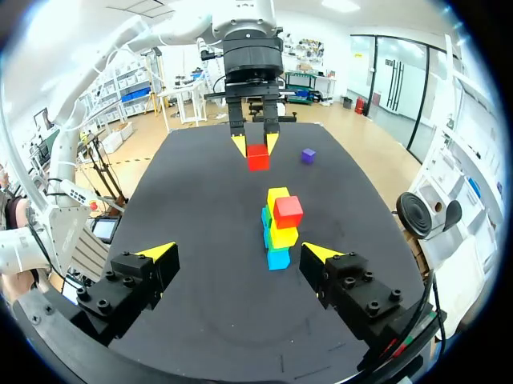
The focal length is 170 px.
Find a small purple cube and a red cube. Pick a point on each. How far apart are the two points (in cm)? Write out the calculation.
Small purple cube: at (309, 154), depth ≈ 45.9 cm
Red cube: at (287, 211), depth ≈ 19.9 cm
Gap across the image ≈ 18.1 cm
Depth gap = 45.9 − 19.9 = 26.0 cm
Straight-line distance = √(gap across the image² + depth gap²) = √(18.1² + 26.0²) = 31.7 cm
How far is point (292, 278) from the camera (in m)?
0.239
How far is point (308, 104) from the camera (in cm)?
365.3
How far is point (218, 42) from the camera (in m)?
0.184
